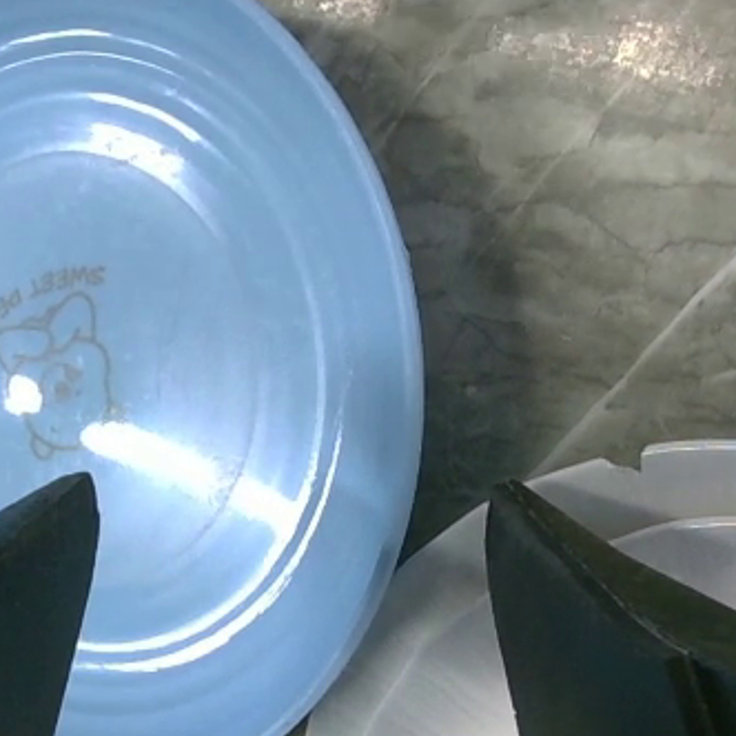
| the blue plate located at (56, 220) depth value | 8.4 inches |
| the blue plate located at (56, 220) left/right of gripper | left |
